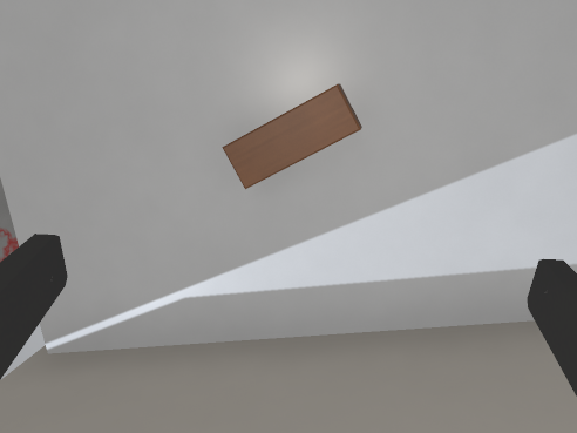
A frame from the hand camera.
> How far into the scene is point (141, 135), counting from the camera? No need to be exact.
Roughly 302 mm
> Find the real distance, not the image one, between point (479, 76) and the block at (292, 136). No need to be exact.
Roughly 105 mm
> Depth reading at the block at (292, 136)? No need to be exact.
Roughly 266 mm
